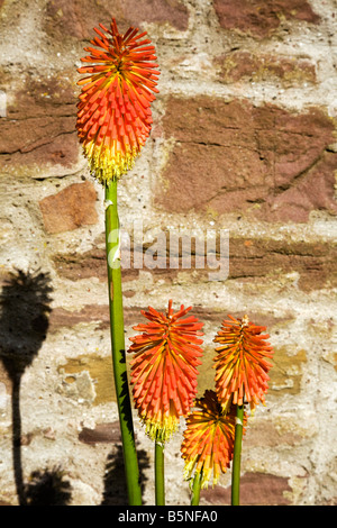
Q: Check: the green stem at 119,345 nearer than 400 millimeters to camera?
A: no
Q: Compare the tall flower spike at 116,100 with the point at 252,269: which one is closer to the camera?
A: the tall flower spike at 116,100
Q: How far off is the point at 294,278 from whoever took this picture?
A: 1214 millimeters
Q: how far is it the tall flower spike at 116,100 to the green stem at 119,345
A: 257 millimeters
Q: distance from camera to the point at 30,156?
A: 1140 millimeters
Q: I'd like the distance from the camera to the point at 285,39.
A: 1158 millimeters
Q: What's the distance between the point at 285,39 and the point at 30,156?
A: 416 millimeters
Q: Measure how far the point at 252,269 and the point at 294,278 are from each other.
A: 69 millimeters
